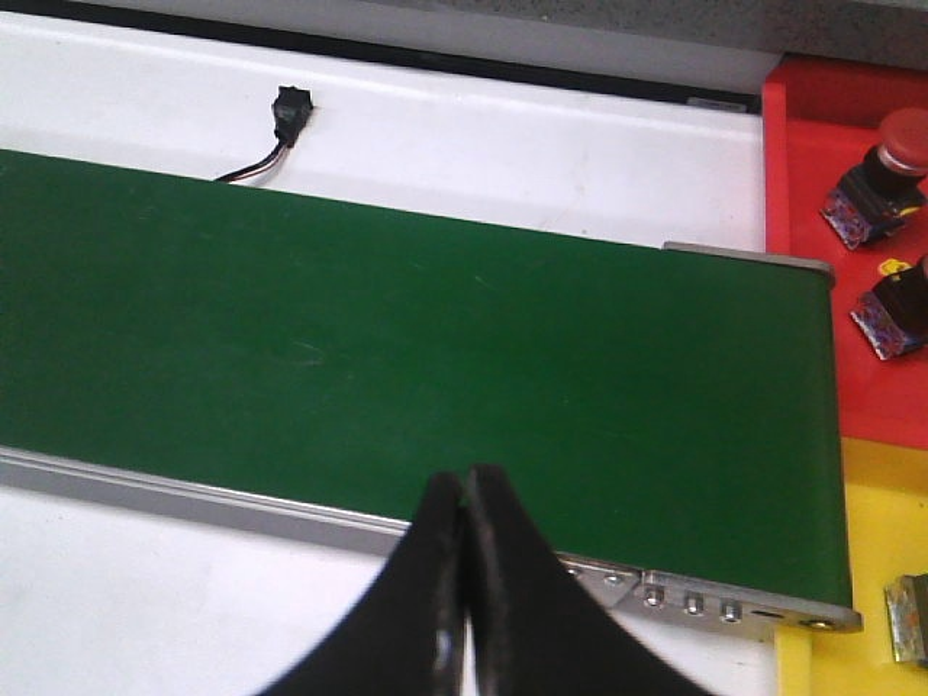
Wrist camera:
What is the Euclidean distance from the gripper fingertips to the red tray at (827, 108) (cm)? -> 44.2 centimeters.
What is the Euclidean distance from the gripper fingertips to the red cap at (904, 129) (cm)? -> 35.3 centimeters.
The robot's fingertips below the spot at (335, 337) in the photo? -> Yes.
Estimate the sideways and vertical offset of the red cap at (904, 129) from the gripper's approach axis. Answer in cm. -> 21.7 centimeters right / 3.9 centimeters up.
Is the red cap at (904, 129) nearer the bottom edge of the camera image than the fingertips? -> No.
